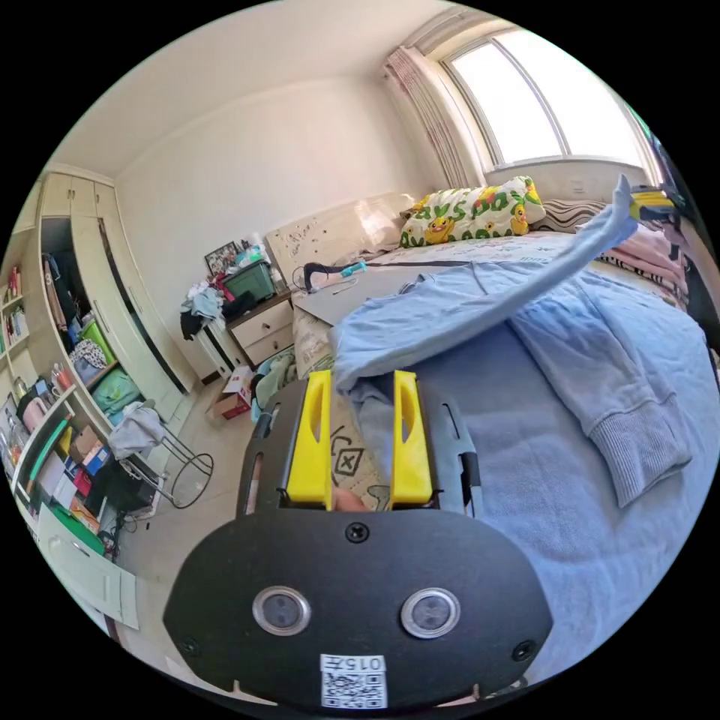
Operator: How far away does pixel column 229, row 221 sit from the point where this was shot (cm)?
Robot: About 173.9 cm
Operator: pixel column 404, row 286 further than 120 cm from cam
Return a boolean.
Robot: False
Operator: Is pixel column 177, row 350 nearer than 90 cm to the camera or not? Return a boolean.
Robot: False
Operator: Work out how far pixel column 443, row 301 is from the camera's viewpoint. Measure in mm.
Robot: About 445 mm
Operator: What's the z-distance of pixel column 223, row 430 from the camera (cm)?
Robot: About 139.5 cm
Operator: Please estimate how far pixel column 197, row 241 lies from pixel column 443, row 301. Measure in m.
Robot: About 2.737 m
